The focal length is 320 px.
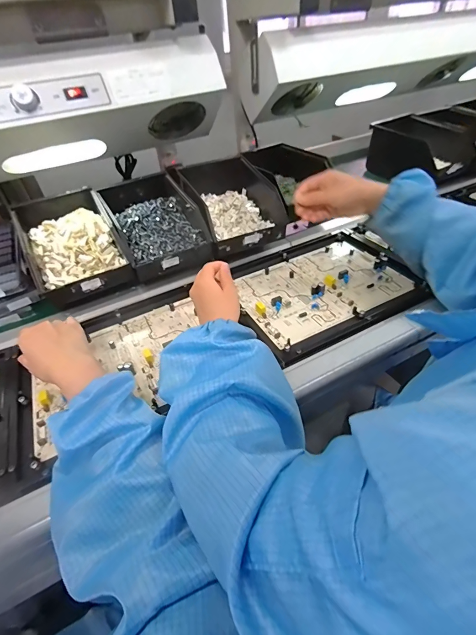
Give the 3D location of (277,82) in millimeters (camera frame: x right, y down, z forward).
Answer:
(77, -460, 634)

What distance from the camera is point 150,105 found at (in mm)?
558

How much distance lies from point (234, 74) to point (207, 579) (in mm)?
926

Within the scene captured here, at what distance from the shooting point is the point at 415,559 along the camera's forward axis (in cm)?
11.6

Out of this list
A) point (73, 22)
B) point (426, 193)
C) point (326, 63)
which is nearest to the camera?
point (426, 193)

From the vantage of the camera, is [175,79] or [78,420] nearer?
[78,420]

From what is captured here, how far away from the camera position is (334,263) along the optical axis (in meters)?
0.64

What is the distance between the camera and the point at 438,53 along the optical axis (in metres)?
0.74

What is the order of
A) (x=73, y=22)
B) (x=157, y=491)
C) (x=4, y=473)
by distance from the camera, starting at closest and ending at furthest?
(x=157, y=491) → (x=4, y=473) → (x=73, y=22)

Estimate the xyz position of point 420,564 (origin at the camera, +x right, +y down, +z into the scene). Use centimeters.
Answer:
(6.4, 8.7, 11.4)

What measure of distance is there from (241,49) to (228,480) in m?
0.84

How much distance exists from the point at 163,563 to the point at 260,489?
0.311 feet

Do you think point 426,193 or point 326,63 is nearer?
point 426,193

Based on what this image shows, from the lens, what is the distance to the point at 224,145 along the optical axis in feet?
2.97

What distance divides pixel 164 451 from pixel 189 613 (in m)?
0.12

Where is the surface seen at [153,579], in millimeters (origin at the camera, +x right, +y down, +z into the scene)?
(-62, 192, 238)

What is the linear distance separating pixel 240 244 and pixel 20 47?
44.5 centimetres

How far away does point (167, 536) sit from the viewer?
264mm

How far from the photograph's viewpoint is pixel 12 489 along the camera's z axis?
13.95 inches

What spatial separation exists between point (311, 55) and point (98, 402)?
757mm

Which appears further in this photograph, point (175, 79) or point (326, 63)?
point (326, 63)

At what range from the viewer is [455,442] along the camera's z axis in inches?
4.91

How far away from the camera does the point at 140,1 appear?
0.50 m
